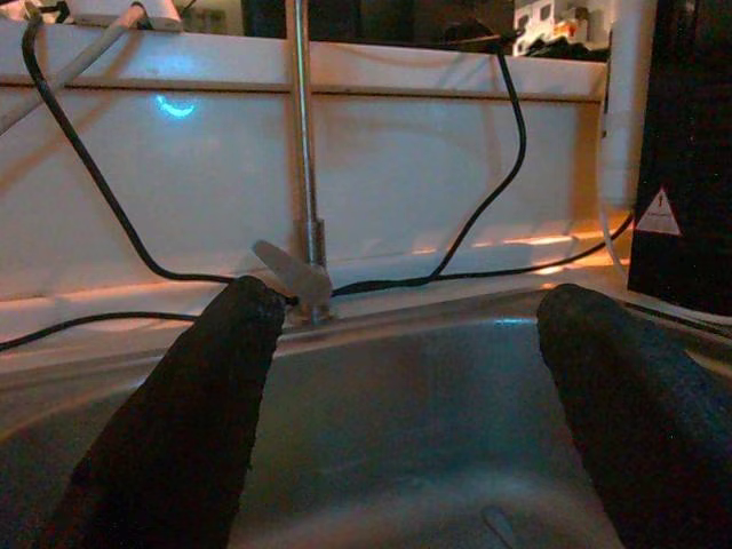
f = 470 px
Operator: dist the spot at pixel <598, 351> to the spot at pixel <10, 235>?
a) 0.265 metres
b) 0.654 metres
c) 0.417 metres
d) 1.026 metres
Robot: c
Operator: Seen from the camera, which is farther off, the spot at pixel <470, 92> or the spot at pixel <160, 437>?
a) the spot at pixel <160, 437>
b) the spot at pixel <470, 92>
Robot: b
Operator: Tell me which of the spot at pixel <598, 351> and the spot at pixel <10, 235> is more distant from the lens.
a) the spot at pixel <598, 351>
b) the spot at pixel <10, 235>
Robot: b
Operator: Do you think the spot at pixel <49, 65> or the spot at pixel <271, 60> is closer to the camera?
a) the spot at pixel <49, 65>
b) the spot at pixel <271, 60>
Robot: a
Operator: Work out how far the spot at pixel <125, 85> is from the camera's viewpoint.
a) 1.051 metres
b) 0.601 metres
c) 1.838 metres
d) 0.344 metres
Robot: d
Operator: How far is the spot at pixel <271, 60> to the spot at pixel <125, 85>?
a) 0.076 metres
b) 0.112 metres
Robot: b
